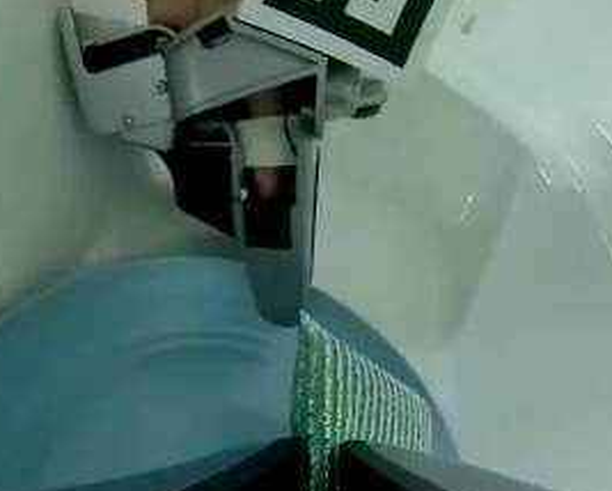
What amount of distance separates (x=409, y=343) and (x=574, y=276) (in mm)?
121

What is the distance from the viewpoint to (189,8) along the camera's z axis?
5.12 inches

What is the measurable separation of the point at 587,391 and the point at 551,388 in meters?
0.022

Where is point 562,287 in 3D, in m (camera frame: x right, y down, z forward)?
(0.164, 0.024, 0.187)

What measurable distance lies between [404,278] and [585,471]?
0.180 metres

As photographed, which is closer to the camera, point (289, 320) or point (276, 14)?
point (276, 14)

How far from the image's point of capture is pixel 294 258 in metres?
0.152

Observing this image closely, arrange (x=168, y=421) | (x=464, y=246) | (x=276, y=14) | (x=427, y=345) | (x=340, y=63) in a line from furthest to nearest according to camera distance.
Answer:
(x=464, y=246)
(x=427, y=345)
(x=168, y=421)
(x=340, y=63)
(x=276, y=14)

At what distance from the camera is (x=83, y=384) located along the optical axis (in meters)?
0.147

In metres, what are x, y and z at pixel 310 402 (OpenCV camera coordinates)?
(0.001, 0.052, 0.108)

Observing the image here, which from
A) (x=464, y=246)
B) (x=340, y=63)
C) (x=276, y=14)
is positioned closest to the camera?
(x=276, y=14)

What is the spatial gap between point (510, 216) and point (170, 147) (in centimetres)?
25.2

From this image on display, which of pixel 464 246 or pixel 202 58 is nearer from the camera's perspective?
pixel 202 58

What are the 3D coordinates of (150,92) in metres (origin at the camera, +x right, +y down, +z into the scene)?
(-0.063, -0.062, 0.131)

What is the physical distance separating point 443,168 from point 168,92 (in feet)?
0.764

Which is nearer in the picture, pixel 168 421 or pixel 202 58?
pixel 202 58

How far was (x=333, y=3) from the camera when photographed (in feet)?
0.327

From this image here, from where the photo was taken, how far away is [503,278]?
9.13 inches

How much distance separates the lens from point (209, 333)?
0.180m

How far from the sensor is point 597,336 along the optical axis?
0.152m

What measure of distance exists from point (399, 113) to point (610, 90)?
29.7 cm

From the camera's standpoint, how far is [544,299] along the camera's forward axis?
19.4cm

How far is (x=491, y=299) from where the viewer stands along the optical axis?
9.07 inches
